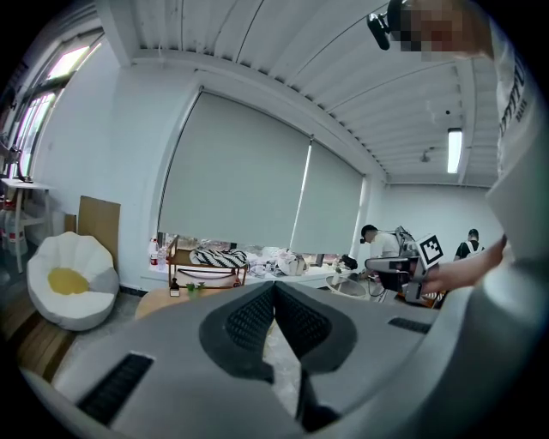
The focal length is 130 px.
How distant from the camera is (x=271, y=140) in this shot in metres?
1.647

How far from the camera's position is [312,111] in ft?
5.030

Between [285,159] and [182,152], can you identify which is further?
[285,159]

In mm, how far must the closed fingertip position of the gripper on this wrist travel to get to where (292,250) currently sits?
1942

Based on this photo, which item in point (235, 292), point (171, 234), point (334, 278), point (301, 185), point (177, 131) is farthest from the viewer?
point (301, 185)

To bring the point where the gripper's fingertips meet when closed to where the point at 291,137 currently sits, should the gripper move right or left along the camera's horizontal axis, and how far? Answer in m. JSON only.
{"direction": "right", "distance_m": 0.248}

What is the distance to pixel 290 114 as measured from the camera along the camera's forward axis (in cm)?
158.3

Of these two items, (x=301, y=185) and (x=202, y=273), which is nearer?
(x=202, y=273)

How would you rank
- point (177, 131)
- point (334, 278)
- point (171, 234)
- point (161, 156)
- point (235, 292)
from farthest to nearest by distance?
point (334, 278) > point (171, 234) > point (177, 131) > point (161, 156) > point (235, 292)

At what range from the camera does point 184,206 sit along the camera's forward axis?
1.270 m

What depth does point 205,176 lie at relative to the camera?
1341 millimetres

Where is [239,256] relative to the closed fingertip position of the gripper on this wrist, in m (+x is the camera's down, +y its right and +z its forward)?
(0.305, -0.324, 1.026)

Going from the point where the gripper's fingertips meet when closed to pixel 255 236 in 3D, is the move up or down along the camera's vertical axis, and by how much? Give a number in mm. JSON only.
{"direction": "down", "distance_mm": 191}

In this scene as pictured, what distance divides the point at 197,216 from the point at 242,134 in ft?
3.799

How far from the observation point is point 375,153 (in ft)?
7.686

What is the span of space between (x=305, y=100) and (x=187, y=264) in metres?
2.435

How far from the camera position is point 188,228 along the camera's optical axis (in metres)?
1.309

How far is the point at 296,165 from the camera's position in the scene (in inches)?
73.24

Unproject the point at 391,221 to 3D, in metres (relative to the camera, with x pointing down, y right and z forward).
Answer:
(0.104, 3.032, 2.683)

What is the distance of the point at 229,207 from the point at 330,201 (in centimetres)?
174.9

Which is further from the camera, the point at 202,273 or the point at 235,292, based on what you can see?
the point at 202,273

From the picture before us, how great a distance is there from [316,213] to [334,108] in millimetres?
1724

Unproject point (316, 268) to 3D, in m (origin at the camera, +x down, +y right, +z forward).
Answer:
(0.946, 0.769, 2.237)

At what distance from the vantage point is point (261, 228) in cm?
170.6

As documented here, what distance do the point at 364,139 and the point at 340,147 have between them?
60.7cm

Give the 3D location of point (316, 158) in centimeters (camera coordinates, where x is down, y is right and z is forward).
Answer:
(-101.1, 72.2, 202.7)

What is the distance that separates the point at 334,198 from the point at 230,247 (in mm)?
1992
